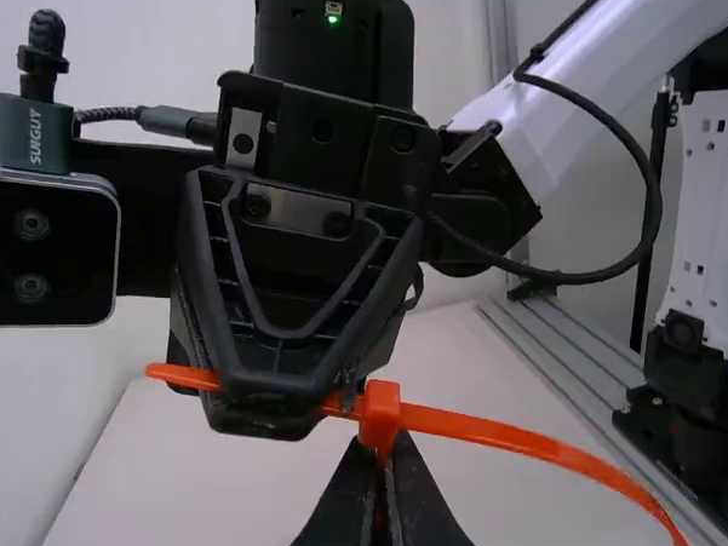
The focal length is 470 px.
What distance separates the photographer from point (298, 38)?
0.197 m

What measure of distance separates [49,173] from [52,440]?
0.685m

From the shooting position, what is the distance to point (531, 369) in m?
0.699

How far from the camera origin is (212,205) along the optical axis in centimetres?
11.5

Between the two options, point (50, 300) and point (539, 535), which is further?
point (539, 535)

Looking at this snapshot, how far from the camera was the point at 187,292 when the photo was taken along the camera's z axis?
11.1 centimetres

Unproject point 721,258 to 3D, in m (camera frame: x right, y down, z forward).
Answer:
(0.261, -0.011, 0.335)

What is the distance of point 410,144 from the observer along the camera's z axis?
0.456ft

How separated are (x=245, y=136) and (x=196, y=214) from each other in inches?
1.80

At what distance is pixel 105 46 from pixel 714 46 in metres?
0.759

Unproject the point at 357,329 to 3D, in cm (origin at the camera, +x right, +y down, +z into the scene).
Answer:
(-0.1, 1.1, 9.0)

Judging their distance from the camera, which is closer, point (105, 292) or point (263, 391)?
point (263, 391)

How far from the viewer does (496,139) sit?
0.234 m

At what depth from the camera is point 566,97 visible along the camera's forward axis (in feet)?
0.798

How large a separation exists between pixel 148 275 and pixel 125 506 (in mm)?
577

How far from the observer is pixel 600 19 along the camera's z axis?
0.249 m

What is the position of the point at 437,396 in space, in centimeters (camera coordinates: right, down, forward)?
(10.8, 18.1, 68.4)

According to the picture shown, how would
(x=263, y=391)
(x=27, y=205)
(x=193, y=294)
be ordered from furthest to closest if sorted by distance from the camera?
(x=27, y=205), (x=193, y=294), (x=263, y=391)

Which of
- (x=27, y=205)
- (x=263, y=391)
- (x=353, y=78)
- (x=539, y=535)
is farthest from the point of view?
(x=539, y=535)

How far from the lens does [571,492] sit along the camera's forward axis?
0.486 meters

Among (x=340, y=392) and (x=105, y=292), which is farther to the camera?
(x=105, y=292)

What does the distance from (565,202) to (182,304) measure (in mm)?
902

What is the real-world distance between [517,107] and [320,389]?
216 millimetres
